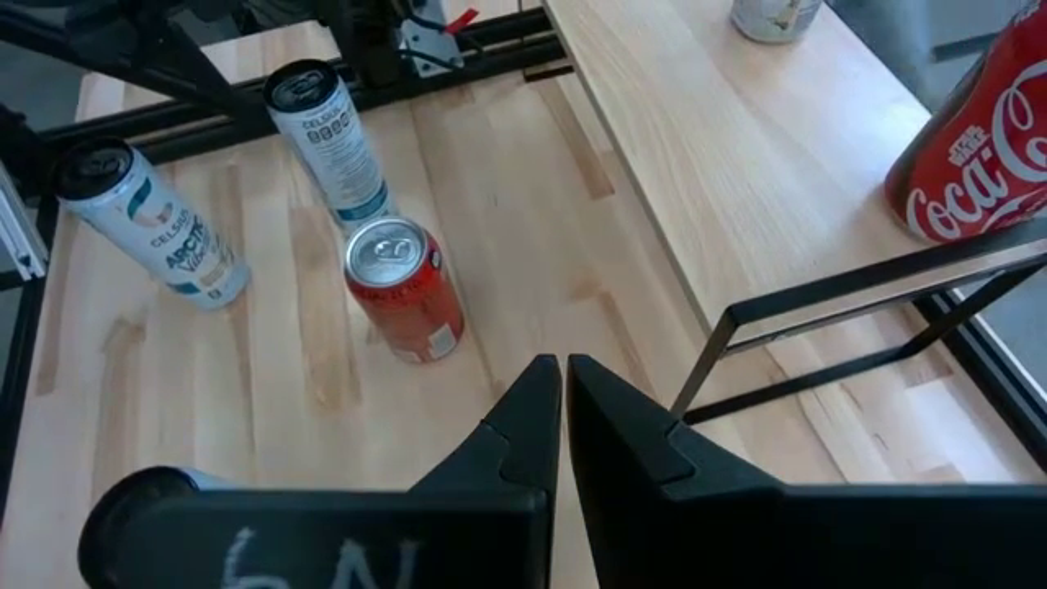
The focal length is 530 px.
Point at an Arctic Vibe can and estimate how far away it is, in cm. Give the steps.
Pixel: (314, 113)
Endpoints: (300, 159), (361, 129)
Size in the image = √((361 - 300)² + (159 - 129)²) = 68 px
Actual size ≈ 5.1 cm
Distance = focal length · actual size / size in the image = 530 · 5.1 / 68 = 39.8 cm
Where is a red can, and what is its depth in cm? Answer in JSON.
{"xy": [966, 187], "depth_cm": 24.7}
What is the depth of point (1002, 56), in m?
0.218
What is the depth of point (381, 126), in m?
0.569
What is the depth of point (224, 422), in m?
0.418
